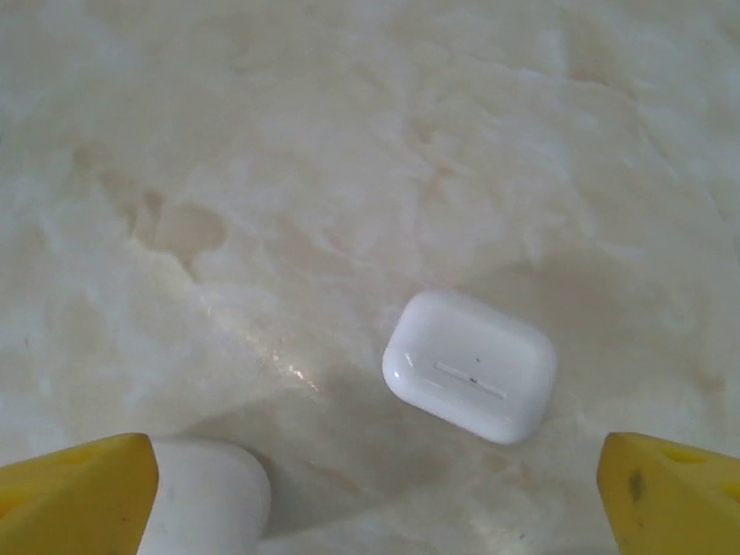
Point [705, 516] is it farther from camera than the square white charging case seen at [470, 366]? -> nope
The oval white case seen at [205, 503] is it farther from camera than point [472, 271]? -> nope
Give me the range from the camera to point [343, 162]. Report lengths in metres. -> Roughly 0.202 m from the viewpoint.
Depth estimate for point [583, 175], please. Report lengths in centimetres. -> I'd say 20.4 cm.
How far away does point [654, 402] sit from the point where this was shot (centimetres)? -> The camera is 18.3 cm from point [654, 402].
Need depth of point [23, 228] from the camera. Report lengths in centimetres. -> It's roughly 19.3 cm from the lens.
